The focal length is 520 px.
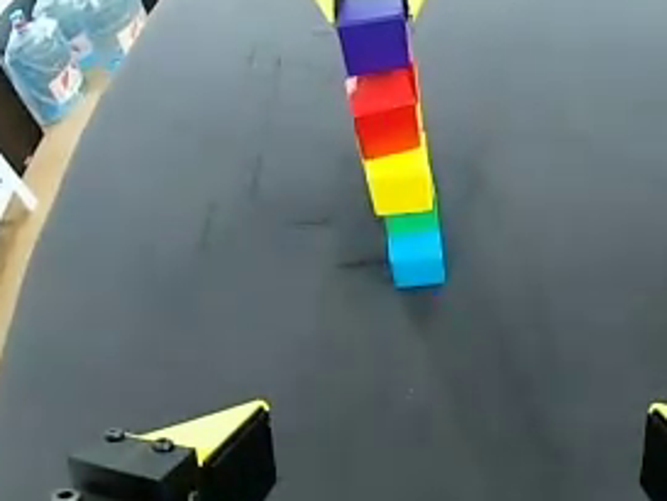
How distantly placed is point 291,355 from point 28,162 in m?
2.023

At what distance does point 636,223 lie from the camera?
0.973 ft

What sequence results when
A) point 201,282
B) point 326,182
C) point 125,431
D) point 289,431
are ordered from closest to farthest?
1. point 289,431
2. point 125,431
3. point 201,282
4. point 326,182

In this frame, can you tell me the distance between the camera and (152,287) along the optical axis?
35.7cm

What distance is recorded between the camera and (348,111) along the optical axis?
412mm

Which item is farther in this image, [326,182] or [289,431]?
[326,182]

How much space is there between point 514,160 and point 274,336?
20.6 cm

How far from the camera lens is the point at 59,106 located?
6.283 ft

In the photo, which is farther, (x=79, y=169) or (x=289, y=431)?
(x=79, y=169)

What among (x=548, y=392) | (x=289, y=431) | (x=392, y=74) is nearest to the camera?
(x=392, y=74)

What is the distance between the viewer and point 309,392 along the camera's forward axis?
0.290m

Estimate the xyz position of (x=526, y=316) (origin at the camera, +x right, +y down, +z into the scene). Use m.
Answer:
(0.111, 0.039, 0.282)

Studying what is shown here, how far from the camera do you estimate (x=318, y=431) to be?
0.275 meters

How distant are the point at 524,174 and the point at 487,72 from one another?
0.121 m

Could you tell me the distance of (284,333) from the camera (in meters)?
0.314

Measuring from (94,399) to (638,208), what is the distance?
39.5 centimetres

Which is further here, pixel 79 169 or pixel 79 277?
pixel 79 169

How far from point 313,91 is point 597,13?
0.296m

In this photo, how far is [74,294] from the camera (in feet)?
1.220

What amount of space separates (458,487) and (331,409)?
8.2 centimetres

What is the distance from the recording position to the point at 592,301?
10.89 inches

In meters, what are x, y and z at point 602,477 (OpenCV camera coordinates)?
(0.132, 0.122, 0.222)

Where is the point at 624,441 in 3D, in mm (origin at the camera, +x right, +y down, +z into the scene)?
(148, 105, 228)
